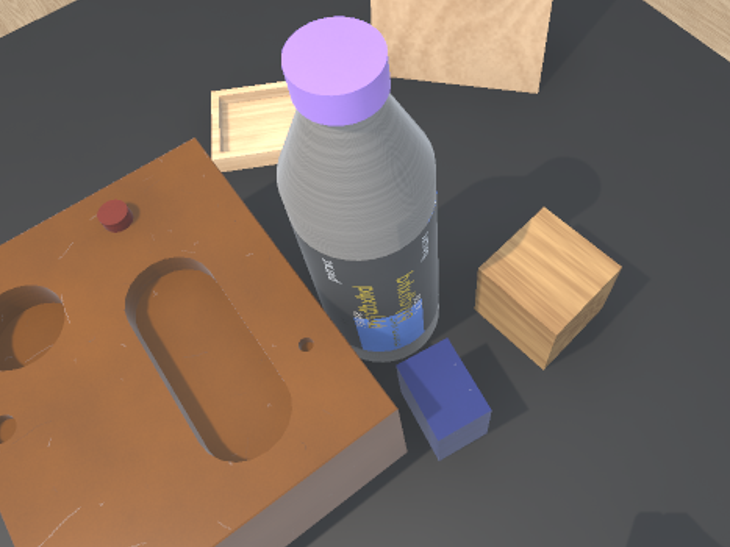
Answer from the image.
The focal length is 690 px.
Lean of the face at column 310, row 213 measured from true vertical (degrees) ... 22°
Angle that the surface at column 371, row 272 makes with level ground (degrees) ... 90°
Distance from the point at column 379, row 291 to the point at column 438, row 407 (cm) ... 5.8 centimetres
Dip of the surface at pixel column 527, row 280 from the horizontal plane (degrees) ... 0°
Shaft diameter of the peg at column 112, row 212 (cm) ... 1.2 centimetres
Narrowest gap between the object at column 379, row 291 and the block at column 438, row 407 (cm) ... 1.4 centimetres
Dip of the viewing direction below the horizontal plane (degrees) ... 63°
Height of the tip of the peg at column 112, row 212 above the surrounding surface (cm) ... 0.6 centimetres
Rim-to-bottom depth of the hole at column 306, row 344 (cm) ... 0.5 centimetres
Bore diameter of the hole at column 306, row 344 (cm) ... 0.6 centimetres
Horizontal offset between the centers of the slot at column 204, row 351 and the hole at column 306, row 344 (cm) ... 3.9 centimetres
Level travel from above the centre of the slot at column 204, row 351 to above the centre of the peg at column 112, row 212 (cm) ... 7.5 centimetres
